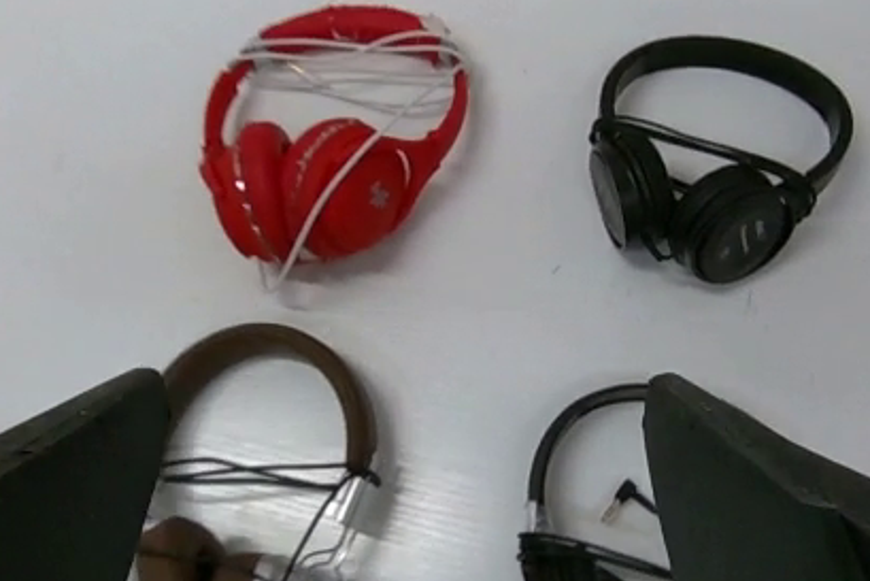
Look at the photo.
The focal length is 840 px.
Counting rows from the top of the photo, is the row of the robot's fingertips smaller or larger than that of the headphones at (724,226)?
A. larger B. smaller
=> A
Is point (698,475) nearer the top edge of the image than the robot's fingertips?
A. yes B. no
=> B
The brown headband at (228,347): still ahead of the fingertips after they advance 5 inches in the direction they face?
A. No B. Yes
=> B
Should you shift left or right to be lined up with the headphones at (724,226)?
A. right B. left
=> A
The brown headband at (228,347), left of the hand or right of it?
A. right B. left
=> B
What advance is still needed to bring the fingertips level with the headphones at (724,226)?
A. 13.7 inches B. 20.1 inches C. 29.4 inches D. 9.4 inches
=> D
